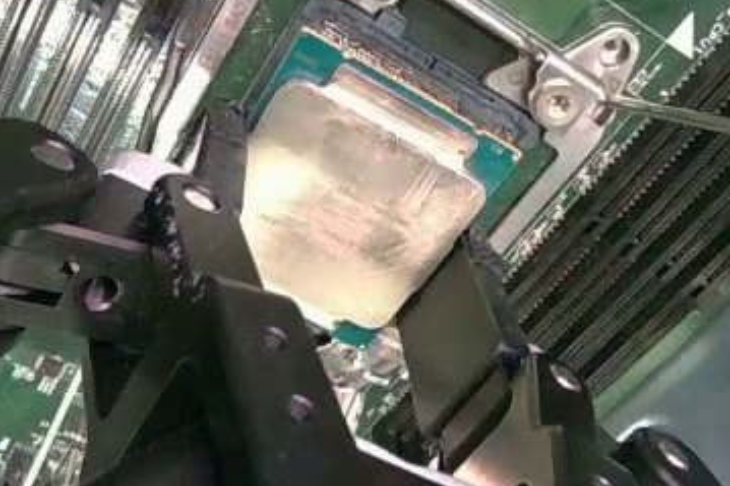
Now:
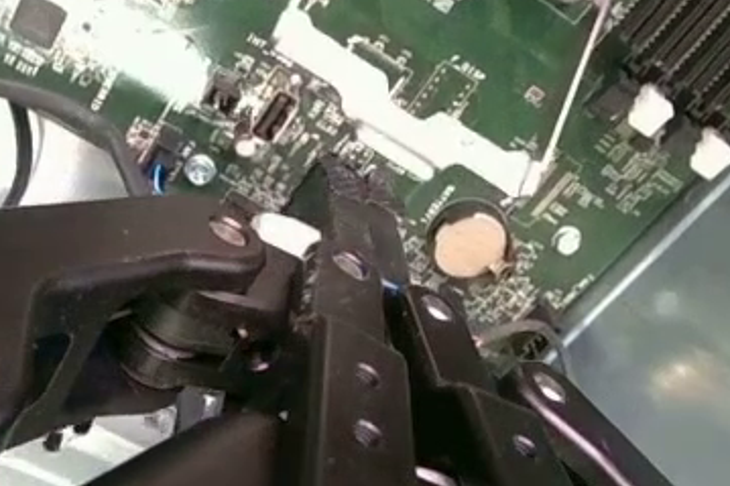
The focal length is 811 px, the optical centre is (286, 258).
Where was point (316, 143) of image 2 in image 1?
out of view
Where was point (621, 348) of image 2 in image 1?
out of view
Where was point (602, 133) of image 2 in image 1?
out of view
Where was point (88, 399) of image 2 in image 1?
on the gripper
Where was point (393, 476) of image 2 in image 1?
on the gripper
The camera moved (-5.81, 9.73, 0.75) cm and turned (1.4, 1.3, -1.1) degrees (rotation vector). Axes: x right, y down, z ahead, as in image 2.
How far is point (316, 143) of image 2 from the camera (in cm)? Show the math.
Same point in image 1: out of view, so can't triangulate
Depth by eye ≈ 20.6 cm
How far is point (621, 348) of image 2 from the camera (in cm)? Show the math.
Same point in image 1: out of view, so can't triangulate
Depth by eye ≈ 21.0 cm
